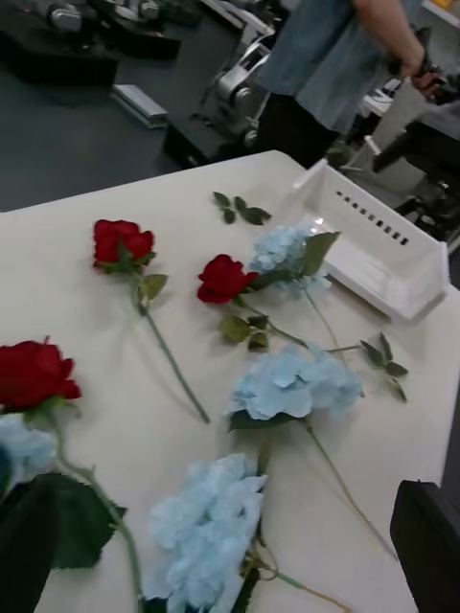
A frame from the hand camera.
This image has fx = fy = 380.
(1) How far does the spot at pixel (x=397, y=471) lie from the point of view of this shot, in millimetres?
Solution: 533 millimetres
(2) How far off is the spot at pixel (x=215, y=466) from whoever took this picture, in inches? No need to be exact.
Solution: 14 inches
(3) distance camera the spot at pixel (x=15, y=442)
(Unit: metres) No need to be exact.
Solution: 0.31 metres
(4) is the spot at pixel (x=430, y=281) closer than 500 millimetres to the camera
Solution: No
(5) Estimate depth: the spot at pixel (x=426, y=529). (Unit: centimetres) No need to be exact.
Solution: 9 centimetres
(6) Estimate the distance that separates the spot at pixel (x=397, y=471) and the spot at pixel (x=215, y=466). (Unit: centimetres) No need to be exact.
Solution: 32 centimetres
